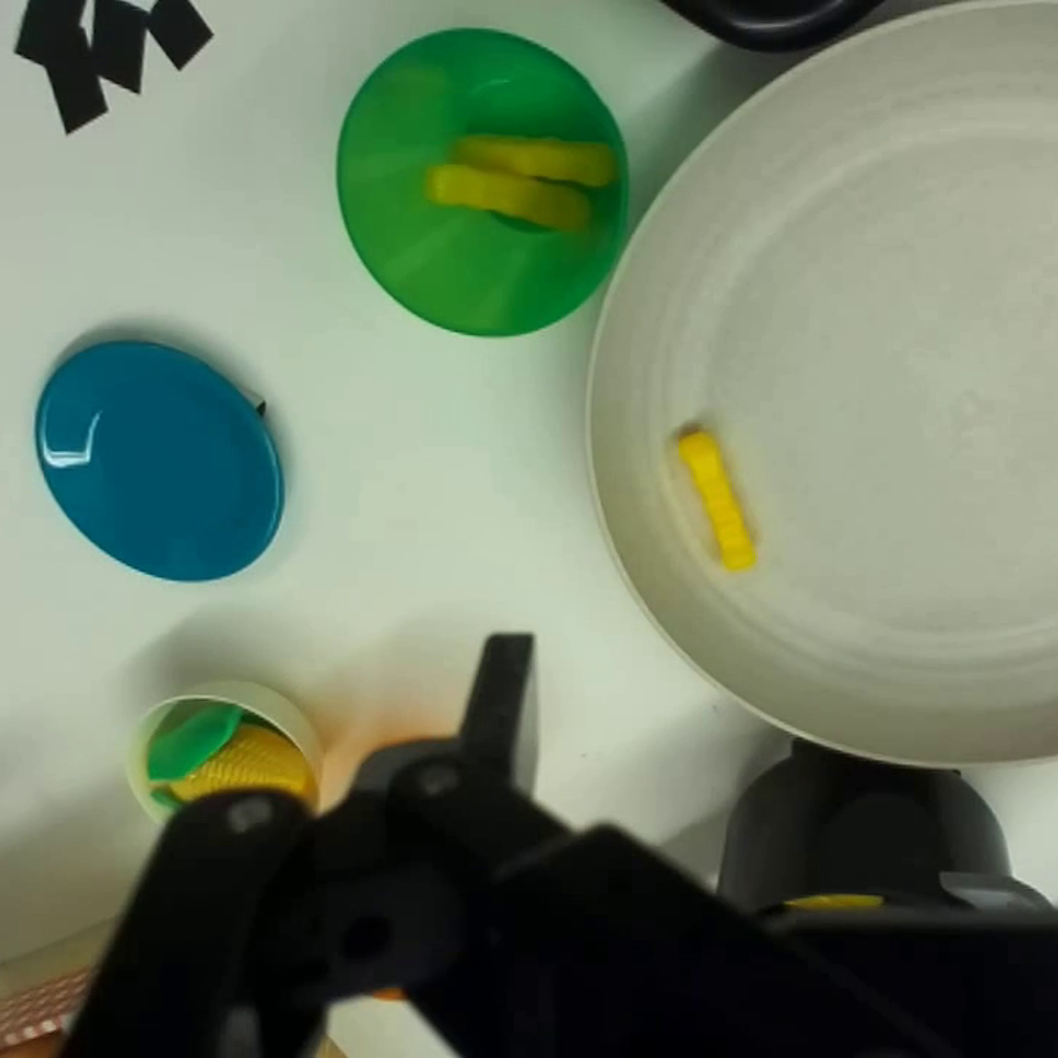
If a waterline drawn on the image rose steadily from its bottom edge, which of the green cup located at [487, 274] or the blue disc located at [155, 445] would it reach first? the blue disc
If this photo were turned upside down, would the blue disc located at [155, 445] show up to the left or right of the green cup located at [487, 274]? right
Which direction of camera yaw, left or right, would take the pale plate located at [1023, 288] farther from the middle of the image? left
